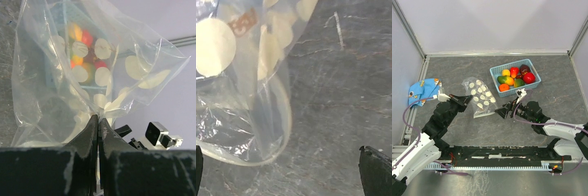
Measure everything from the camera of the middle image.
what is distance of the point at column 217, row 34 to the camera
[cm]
14.2 centimetres.
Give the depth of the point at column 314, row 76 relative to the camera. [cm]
35.1 centimetres.
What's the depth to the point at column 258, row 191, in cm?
32.0 centimetres.
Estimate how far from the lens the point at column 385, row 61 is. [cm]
30.1 centimetres.
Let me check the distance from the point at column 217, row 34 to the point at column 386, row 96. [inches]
7.6 inches.
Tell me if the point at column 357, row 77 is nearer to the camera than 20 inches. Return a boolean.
True
